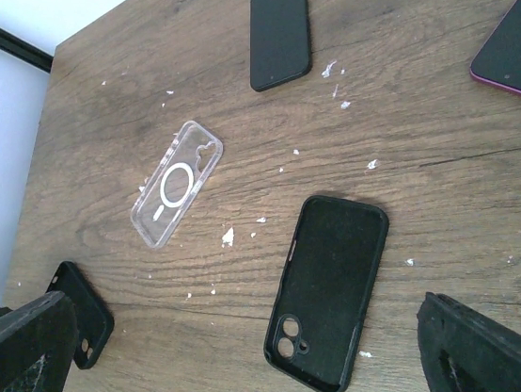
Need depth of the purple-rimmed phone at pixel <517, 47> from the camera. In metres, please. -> 0.26
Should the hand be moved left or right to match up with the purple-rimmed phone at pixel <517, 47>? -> right
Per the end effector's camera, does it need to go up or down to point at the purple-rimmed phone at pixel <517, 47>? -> up
